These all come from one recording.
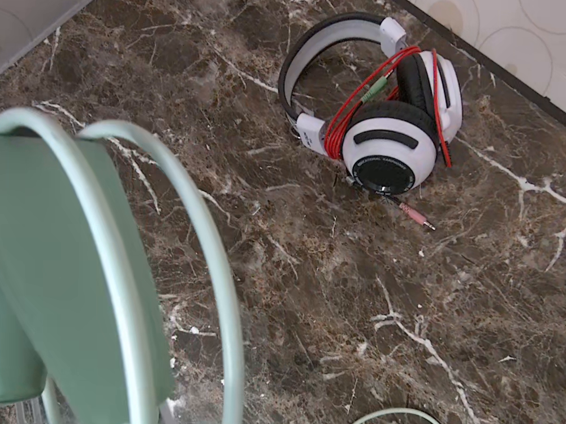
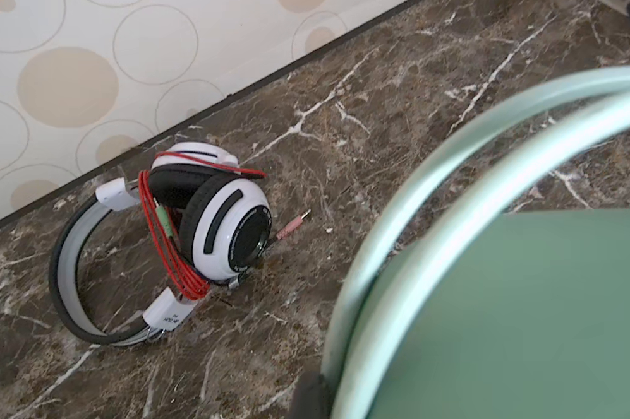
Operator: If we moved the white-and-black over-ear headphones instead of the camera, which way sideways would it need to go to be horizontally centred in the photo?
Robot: Right
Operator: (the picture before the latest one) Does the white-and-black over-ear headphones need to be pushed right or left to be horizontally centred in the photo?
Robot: Left
